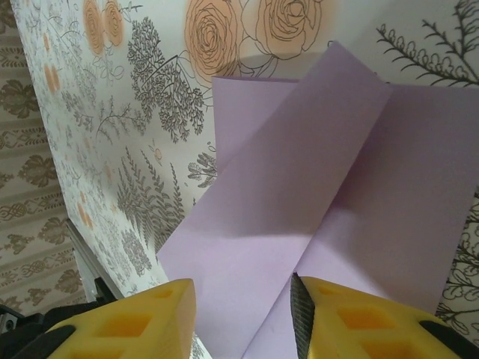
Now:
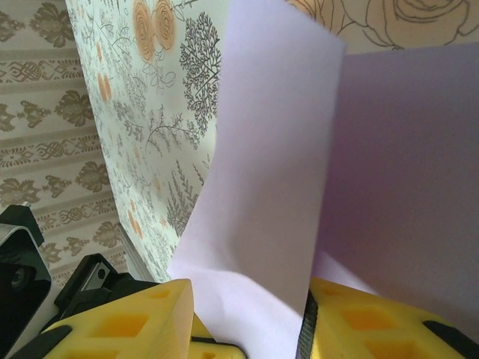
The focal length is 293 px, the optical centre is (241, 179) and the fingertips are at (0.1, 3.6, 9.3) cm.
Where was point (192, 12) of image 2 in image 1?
[137, 15]
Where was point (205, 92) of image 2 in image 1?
[149, 84]
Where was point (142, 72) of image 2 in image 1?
[92, 65]
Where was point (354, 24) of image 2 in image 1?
[249, 38]
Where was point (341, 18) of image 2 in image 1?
[242, 32]
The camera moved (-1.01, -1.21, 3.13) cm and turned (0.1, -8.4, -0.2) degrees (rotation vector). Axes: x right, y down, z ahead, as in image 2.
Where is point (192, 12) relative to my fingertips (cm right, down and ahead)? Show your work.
Match in image 1: (137, 15)
Lens distortion: small
Without the rotation = (137, 15) rotated by (-0.1, 8.4, 0.2) degrees = (184, 22)
Shift in y = 22 − 12 = 10 px
Pixels from centre = 22 − 179 = -157 px
Depth = (focal length × move down − pixels from centre × move ahead) ÷ shift = (293 × (-1.21) − (-157) × 3.13) ÷ 10 = (-354.53 − (-491.41)) ÷ 10 = 136.88 ÷ 10 = 13.7 cm
Right of the camera = (x − centre x) × depth ÷ focal length = (192 − 241) × 13.7 ÷ 293 = -2.3 cm
Down from the camera = (y − centre y) × depth ÷ focal length = (12 − 179) × 13.7 ÷ 293 = -7.8 cm
From the fingertips = (right, down, depth) − fingertips = (-2.3, -7.8, 13.7) − (0.1, 3.6, 9.3) = (-2.4, -11.4, 4.4) cm
Would the fingertips close on that exact spot? no
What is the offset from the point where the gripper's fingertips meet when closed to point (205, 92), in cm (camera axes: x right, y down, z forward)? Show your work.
Match in image 1: (149, 84)
Lens distortion: small
Without the rotation = (149, 84) rotated by (-0.1, 8.4, 0.2) degrees = (195, 88)
Shift in x = 195 − 205 = -10 px
Pixels from centre = 195 − 241 = -46 px
Depth = (focal length × move right − pixels from centre × move ahead) ÷ shift = (293 × (-1.01) − (-46) × 3.13) ÷ (-10) = (-295.93 − (-143.98)) ÷ (-10) = -151.95 ÷ (-10) = 15.2 cm
Right of the camera = (x − centre x) × depth ÷ focal length = (205 − 241) × 15.2 ÷ 293 = -1.9 cm
Down from the camera = (y − centre y) × depth ÷ focal length = (92 − 179) × 15.2 ÷ 293 = -4.5 cm
From the fingertips = (right, down, depth) − fingertips = (-1.9, -4.5, 15.2) − (0.1, 3.6, 9.3) = (-2.0, -8.1, 5.9) cm
Would the fingertips close on that exact spot? no
